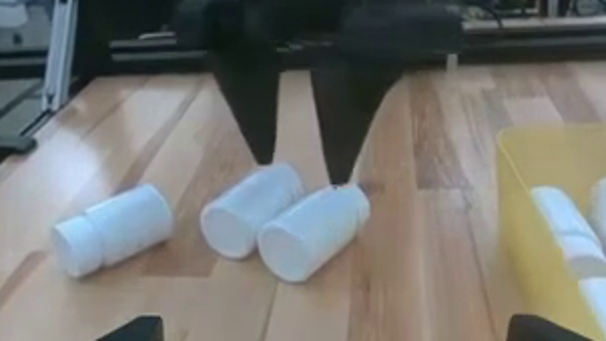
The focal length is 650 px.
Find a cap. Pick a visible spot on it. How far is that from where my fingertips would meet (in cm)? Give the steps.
Where the fingertips would meet: at (338, 338), depth ≈ 10.9 cm
Cap: at (79, 245), depth ≈ 39.5 cm
Ahead = object depth − fingertip depth = 39.5 − 10.9 = 28.6 cm
Right of the fingertips ≈ -13.0 cm
Down from the fingertips ≈ -0.8 cm
Straight-line distance = √(ahead² + right² + down²) = √(28.6² + (-13.0)² + (-0.8)²) = 31.4 cm
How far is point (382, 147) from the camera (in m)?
0.546
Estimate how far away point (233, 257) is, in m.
0.416
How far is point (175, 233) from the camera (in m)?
0.451
